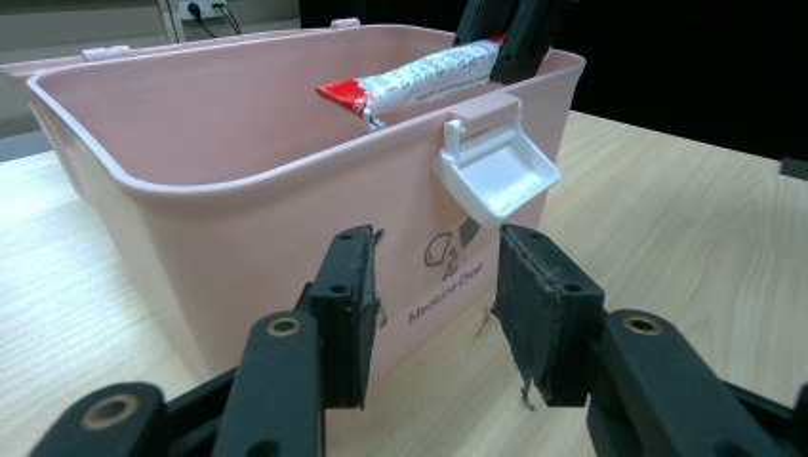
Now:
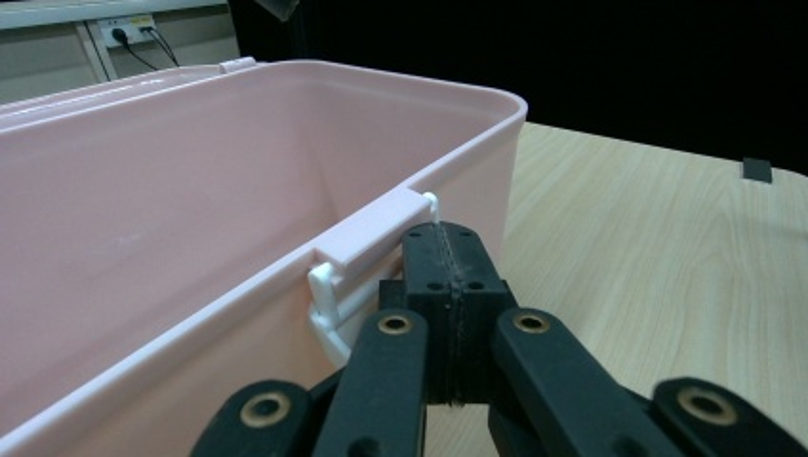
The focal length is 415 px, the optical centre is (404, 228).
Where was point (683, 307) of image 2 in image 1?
[703, 264]
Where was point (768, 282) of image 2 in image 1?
[787, 255]
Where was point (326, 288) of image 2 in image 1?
[457, 133]
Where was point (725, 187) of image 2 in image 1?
[760, 180]
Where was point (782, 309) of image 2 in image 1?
[795, 275]
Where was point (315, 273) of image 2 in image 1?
[450, 123]
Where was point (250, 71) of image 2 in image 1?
[356, 29]
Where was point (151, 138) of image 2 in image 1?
[279, 70]
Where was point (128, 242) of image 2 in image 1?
[251, 152]
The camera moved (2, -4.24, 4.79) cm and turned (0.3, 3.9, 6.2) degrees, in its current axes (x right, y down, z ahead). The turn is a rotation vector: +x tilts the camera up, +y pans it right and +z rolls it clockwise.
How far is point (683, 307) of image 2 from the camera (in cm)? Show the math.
In image 1: (703, 264)
Lens distortion: small
Without the rotation = (703, 264) rotated by (-0.3, -3.9, -6.2) degrees = (664, 235)
Shift in y = 235 - 307 = -72 px
Pixels from centre = 235 - 228 = 7 px
Depth = (focal length * move down - pixels from centre * move ahead) / shift = (415 * (-4.24) - 7 * 4.79) / (-72) = (-1759.6 - 33.53) / (-72) = -1793.13 / (-72) = 24.9 cm
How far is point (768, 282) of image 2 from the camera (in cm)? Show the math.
In image 1: (787, 255)
Lens distortion: small
Without the rotation = (787, 255) rotated by (-0.3, -3.9, -6.2) degrees = (739, 218)
Shift in y = 218 - 282 = -64 px
Pixels from centre = 218 - 228 = -10 px
Depth = (focal length * move down - pixels from centre * move ahead) / shift = (415 * (-4.24) - (-10) * 4.79) / (-64) = (-1759.6 - (-47.9)) / (-64) = -1711.7 / (-64) = 26.7 cm
